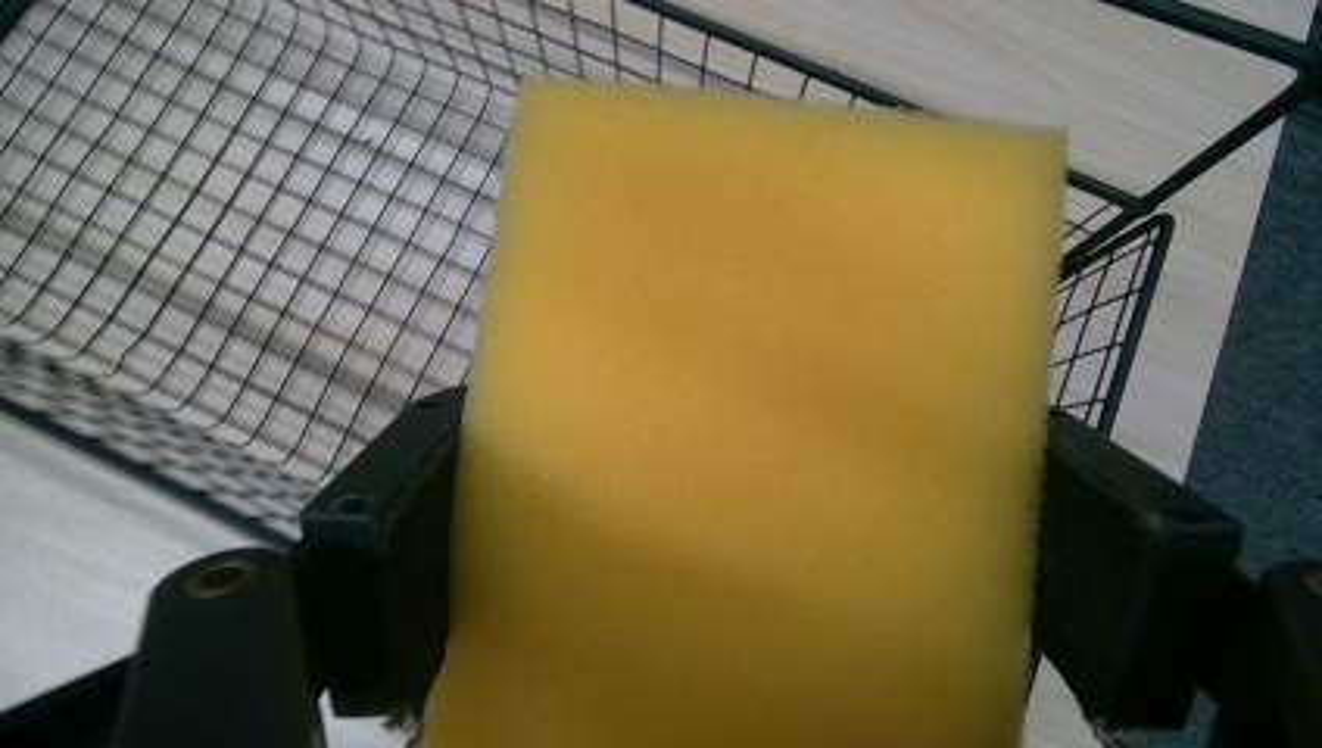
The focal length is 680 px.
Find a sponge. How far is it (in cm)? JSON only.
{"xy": [765, 422], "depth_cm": 7.9}
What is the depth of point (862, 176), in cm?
8.0
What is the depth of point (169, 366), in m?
0.222
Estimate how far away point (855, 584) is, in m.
0.077
